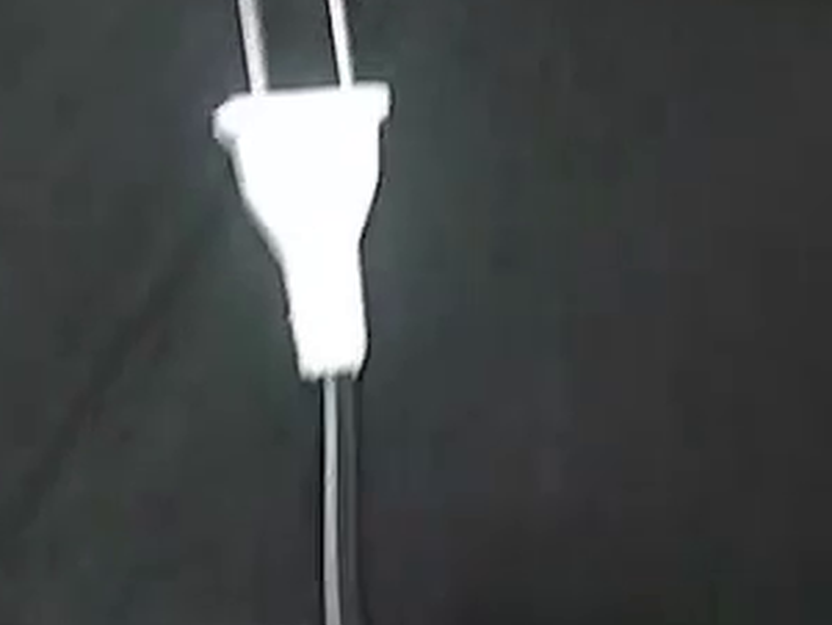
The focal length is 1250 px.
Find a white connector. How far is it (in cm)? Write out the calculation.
Position in the image: (305, 145)
Edge pixels: (236, 173), (374, 185)
Size in pixels = √((374 − 236)² + (185 − 173)²) = 139 px
Real size ≈ 1.9 cm
Depth = focal length × real size / size in pixels = 1250 × 1.9 / 139 = 17.1 cm
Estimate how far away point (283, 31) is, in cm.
17.8
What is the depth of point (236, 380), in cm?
17.6
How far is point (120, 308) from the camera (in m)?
0.173
